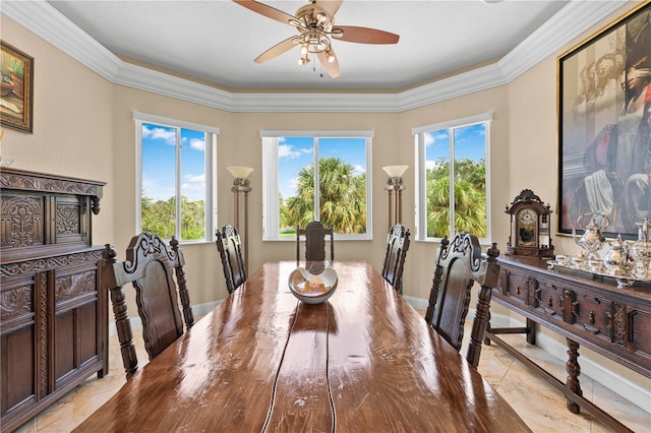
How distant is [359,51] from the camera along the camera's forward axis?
138 inches

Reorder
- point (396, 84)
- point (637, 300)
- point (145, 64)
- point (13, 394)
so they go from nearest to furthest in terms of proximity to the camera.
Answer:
point (637, 300)
point (13, 394)
point (145, 64)
point (396, 84)

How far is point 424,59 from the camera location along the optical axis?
146 inches

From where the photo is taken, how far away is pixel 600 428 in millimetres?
1909

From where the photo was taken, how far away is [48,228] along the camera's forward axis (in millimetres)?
2105

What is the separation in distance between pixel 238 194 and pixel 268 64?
160cm

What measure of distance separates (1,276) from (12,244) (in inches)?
9.2

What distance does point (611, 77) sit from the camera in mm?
2289

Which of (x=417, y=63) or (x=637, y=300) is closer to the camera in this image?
(x=637, y=300)

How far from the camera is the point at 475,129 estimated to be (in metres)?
3.94

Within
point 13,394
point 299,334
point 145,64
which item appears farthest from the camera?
point 145,64

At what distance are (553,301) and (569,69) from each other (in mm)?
1949

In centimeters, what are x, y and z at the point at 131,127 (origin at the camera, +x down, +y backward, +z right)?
(-99, -367, -215)

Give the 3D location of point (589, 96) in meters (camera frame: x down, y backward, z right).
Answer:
(-0.91, -2.50, 2.00)

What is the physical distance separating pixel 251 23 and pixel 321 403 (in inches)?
125

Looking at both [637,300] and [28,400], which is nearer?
[637,300]

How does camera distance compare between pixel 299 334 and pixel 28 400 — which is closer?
pixel 299 334

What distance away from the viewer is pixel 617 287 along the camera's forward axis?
5.38 feet

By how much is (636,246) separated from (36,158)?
161 inches

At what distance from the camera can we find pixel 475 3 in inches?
107

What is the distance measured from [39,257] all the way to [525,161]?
13.2 ft

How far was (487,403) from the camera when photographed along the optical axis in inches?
31.0

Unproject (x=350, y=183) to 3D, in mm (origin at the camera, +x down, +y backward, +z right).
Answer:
(-459, -4590, 346)
